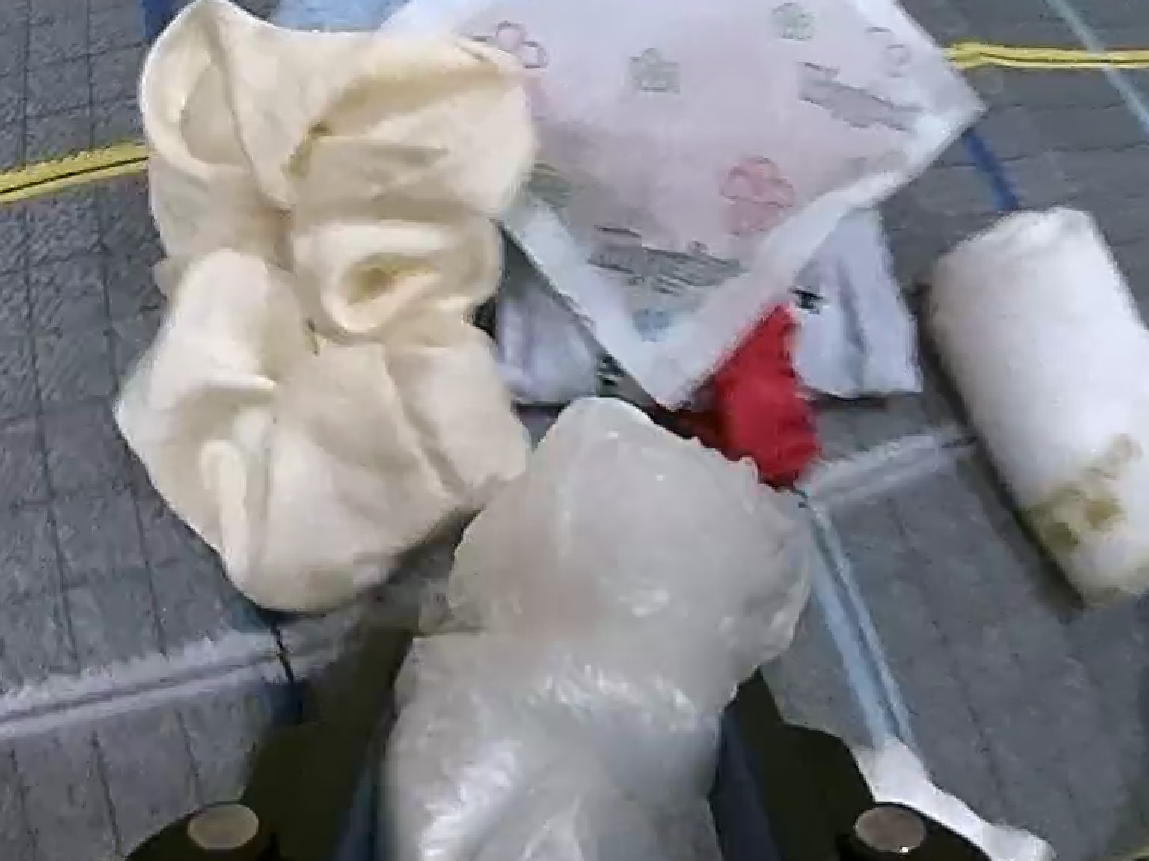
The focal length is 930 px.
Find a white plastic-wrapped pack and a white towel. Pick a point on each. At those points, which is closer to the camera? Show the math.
White plastic-wrapped pack: at (625, 584), depth: about 9.8 cm
White towel: at (1118, 454), depth: about 16.5 cm
Comparison: 9.8 < 16.5
Answer: white plastic-wrapped pack
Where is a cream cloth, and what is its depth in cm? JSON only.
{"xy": [314, 406], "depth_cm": 13.9}
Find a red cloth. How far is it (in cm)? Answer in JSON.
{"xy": [759, 413], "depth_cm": 16.5}
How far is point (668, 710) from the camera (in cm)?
9.1
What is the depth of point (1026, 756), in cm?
16.3
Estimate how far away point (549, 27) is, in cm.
14.9
